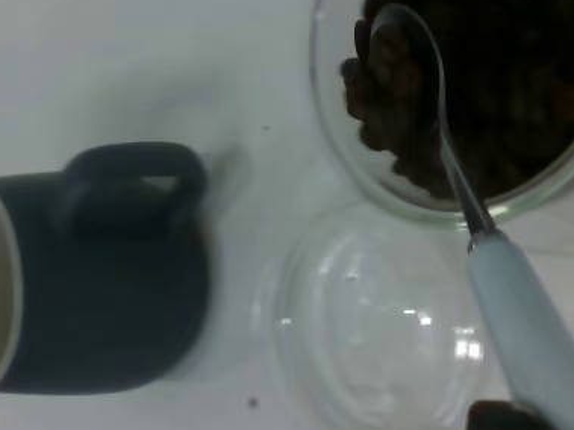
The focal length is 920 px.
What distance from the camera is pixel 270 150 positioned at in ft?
1.143

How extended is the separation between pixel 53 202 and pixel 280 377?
0.106 m

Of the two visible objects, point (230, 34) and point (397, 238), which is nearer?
point (397, 238)

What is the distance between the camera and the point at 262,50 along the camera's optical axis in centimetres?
35.2

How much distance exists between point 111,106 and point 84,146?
30 millimetres

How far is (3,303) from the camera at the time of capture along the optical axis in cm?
36.7

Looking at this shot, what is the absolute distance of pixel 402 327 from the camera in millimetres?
301

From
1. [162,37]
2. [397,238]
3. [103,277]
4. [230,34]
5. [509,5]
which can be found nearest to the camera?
[509,5]

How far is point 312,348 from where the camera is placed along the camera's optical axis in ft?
1.084

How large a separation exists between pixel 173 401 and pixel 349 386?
0.102 m

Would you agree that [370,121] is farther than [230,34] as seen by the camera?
No

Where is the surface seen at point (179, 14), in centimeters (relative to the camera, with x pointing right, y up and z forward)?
(-4.6, 8.6, 39.0)

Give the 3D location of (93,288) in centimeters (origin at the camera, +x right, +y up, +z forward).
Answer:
(-7.0, -2.7, 33.0)

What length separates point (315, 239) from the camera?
0.330 metres

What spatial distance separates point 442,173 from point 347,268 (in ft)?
0.382

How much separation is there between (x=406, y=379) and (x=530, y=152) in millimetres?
127

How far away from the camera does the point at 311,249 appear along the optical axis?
33.2cm

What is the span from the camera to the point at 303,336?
0.334 metres

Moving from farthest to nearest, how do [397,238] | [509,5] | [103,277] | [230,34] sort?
[230,34] > [103,277] > [397,238] > [509,5]

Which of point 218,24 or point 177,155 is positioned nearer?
point 177,155

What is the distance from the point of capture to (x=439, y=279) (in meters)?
0.292

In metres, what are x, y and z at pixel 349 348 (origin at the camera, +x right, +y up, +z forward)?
(0.021, -0.046, 0.317)

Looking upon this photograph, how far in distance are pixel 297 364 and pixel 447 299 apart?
0.071m
